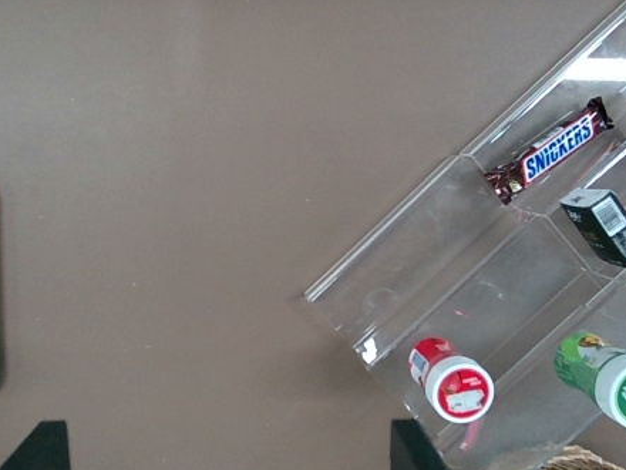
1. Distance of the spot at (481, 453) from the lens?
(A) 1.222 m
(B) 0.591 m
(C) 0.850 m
(B)
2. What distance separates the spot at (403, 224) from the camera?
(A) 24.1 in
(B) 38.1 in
(A)
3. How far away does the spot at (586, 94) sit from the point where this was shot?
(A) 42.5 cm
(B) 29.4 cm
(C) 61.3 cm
(C)
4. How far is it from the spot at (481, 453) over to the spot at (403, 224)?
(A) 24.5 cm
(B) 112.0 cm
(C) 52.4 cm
(A)
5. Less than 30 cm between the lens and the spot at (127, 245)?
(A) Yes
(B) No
(B)
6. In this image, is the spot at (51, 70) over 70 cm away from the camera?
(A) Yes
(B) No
(B)
